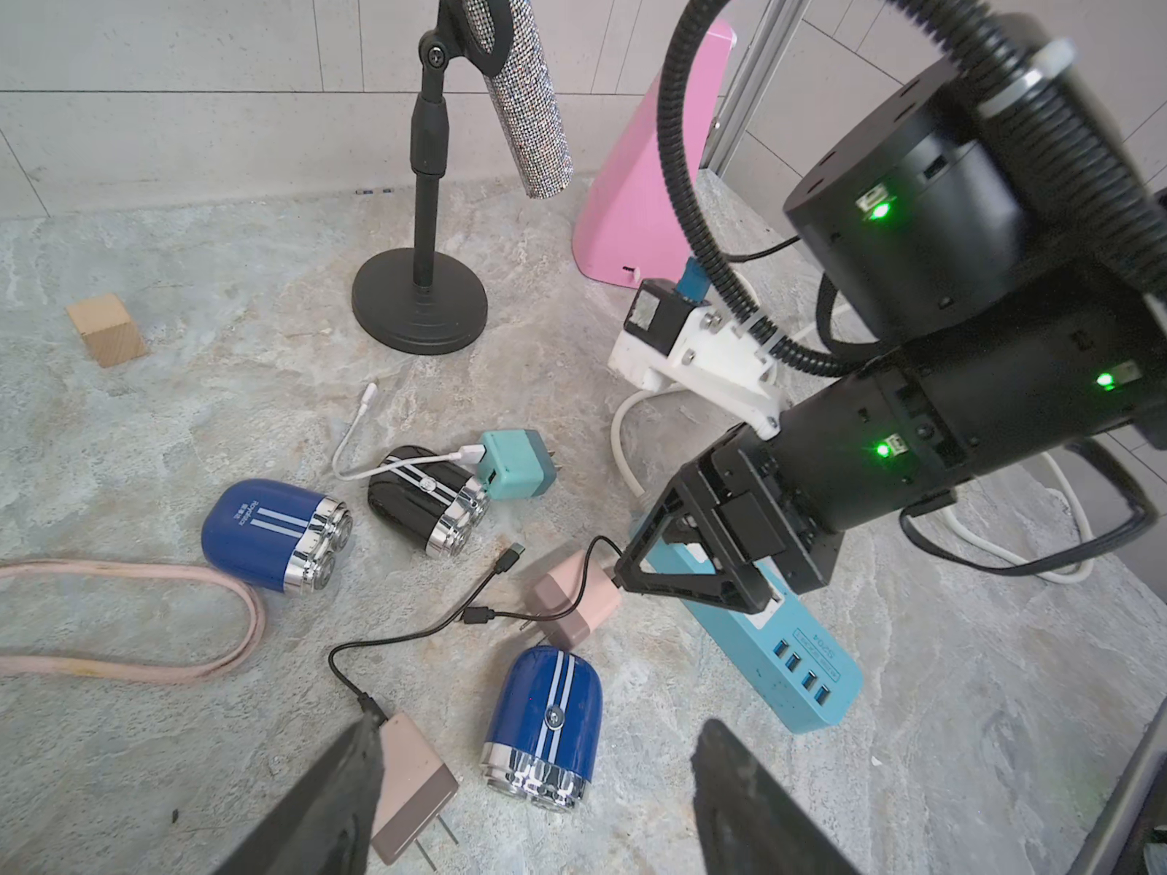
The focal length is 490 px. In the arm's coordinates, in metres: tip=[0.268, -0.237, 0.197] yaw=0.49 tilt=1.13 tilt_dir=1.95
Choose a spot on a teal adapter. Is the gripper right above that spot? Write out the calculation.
Teal adapter: at (517, 472)
Going straight down, the gripper lands at: (450, 808)
Gap right in the picture ≈ 0.022 m
Gap up in the picture ≈ 0.174 m
Picture right, in the arm's axes = (cos(yaw), sin(yaw)) = (cos(0.49), sin(0.49)) = (0.882, 0.471)
Picture up, in the arm's axes = (-sin(yaw), cos(yaw)) = (-0.471, 0.882)
Move = gap right · picture right + gap up · picture up = 0.022 · (0.882, 0.471) + 0.174 · (-0.471, 0.882) = (-0.063, 0.164) m
Target = tip + move = (0.268, -0.237) + (-0.063, 0.164) = (0.205, -0.073) m
Length of the move = √((-0.063)² + 0.164²) = 0.176 m
Lined up (within 0.02 m)? 0.176 ≥ 0.02, so no
